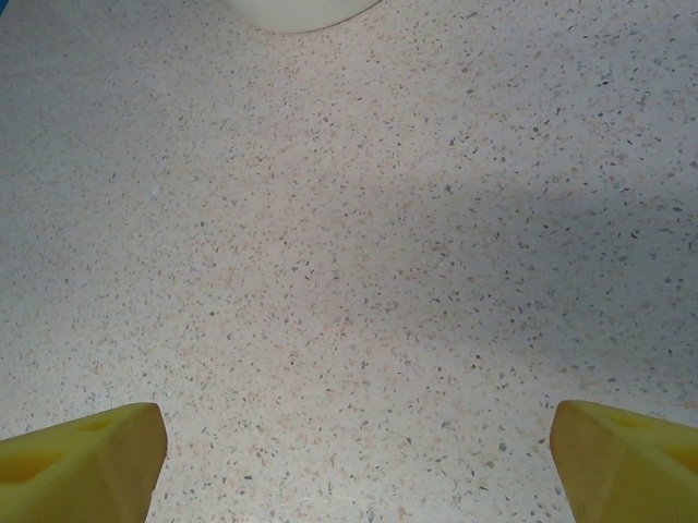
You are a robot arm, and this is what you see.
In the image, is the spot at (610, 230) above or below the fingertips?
In the image, the spot at (610, 230) is above the fingertips.
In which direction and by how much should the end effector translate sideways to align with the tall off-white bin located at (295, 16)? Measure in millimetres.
Roughly 46 millimetres left.
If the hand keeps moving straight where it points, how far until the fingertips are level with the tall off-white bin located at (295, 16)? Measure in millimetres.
310 millimetres ahead.
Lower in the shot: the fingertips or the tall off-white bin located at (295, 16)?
In the shot, the fingertips appear lower than the tall off-white bin located at (295, 16).
